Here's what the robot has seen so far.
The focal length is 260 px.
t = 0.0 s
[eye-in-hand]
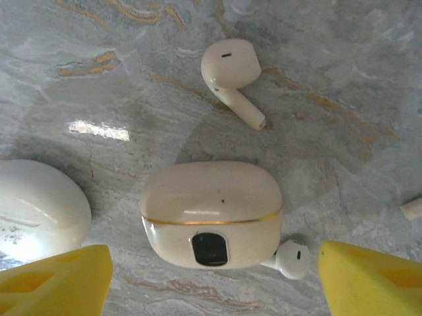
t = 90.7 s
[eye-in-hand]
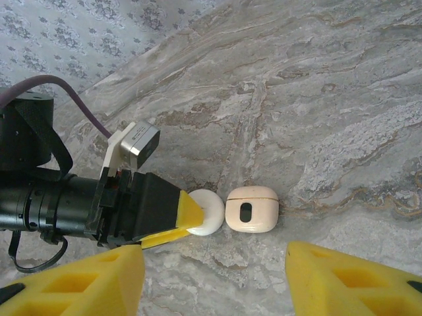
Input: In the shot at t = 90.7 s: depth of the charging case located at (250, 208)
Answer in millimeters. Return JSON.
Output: {"estimate_mm": 243}
